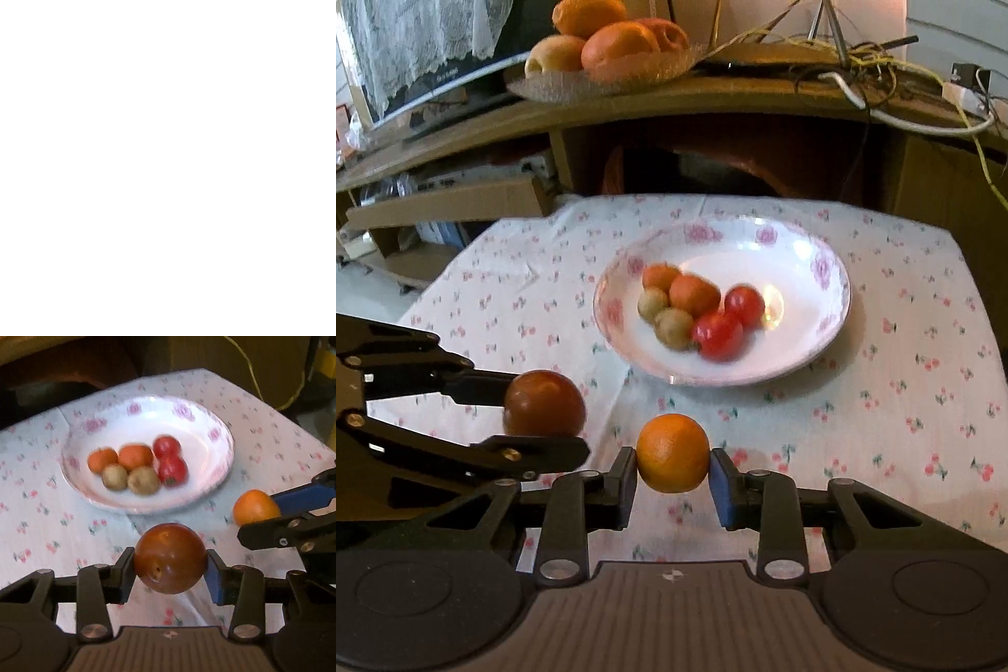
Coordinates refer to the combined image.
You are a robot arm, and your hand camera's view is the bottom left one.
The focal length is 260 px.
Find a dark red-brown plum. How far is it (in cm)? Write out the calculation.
Location: (170, 557)
Endpoints: (146, 585), (194, 531)
Size in pixels = √((194 - 146)² + (585 - 531)²) = 72 px
True size ≈ 3.9 cm
Distance from the camera = focal length × true size / size in pixels = 260 × 3.9 / 72 = 14.1 cm
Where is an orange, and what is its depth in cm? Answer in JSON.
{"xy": [255, 508], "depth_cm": 16.6}
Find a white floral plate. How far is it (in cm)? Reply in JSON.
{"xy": [213, 433], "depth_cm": 28.8}
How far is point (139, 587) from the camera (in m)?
0.200
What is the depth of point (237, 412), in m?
0.359
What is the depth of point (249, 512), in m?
0.168
